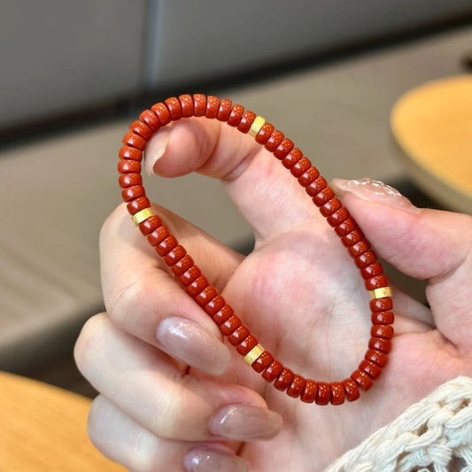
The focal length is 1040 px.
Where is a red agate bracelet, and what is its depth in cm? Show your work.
Pixel: (211, 293)
Opposite edges: (150, 110), (370, 386)
Span in the image = sqrt((370 - 150)^2 + (386 - 110)^2) = 353 px
Actual span: about 7.1 cm
Depth = focal length * actual span / span in the image = 1040 * 7.1 / 353 = 20.9 cm
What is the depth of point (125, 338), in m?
0.211
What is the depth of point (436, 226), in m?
0.211
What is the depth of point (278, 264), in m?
0.226
